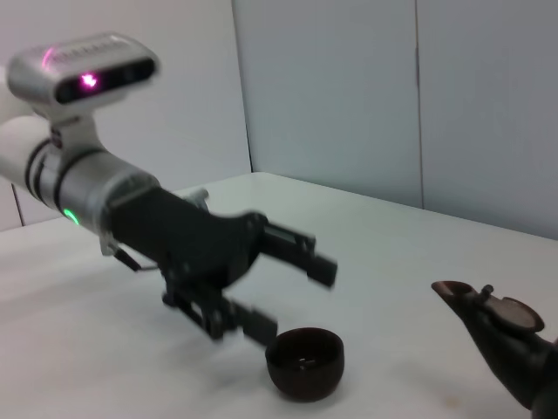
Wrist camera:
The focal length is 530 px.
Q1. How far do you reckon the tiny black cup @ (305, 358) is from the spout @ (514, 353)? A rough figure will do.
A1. about 154mm

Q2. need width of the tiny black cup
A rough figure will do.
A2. about 48mm

